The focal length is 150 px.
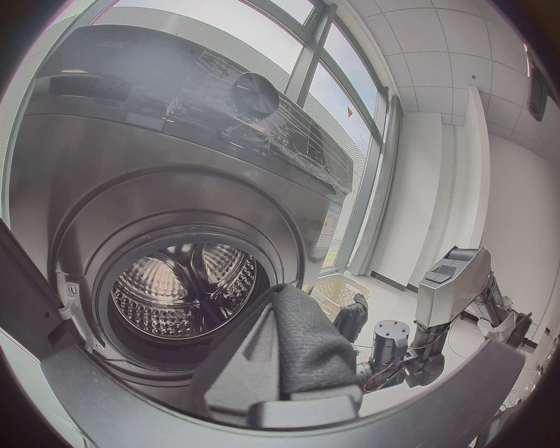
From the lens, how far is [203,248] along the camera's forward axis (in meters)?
0.46

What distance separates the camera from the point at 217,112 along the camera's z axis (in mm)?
129

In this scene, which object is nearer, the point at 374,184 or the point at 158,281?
the point at 158,281

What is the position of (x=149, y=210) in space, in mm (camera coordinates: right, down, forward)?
(-139, -15, 131)

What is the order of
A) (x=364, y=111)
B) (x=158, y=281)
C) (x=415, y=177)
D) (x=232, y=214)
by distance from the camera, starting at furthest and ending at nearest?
(x=415, y=177)
(x=364, y=111)
(x=158, y=281)
(x=232, y=214)

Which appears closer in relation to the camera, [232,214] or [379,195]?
[232,214]

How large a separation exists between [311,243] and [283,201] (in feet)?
0.41

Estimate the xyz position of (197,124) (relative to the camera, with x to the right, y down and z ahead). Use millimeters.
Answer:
(-84, -102, 126)

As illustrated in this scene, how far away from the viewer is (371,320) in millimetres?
991

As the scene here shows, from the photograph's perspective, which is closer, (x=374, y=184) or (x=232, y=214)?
(x=232, y=214)

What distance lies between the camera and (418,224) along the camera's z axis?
1.64m

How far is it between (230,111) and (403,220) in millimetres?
2451

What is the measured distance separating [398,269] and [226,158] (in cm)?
255.4

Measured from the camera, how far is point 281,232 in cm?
25.8

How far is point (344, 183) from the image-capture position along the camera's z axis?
315mm

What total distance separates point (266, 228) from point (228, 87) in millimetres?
199

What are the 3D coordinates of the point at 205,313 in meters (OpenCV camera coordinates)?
(-0.256, 0.310, 0.447)

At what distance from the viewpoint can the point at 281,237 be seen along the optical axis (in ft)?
0.86

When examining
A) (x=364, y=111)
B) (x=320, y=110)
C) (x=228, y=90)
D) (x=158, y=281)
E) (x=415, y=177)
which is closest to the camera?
(x=228, y=90)

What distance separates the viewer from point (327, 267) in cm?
191.5

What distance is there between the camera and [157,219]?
0.459 feet

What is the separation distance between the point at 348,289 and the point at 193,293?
87.0 centimetres
